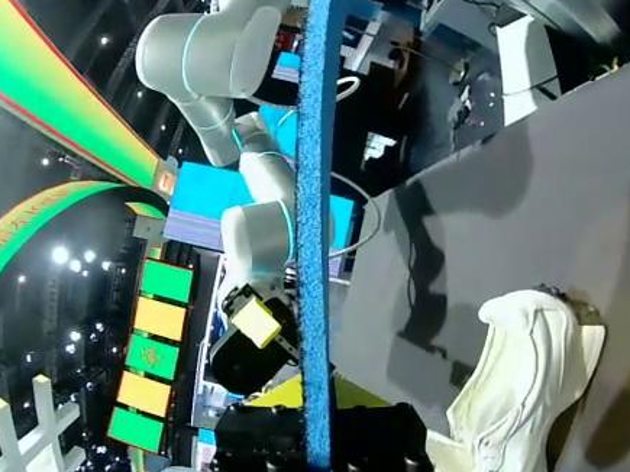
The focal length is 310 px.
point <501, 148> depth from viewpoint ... 395 millimetres.
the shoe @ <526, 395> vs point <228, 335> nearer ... The shoe @ <526, 395>.
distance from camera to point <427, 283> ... 533 millimetres.
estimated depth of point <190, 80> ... 348 millimetres.
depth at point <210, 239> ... 2238 millimetres.
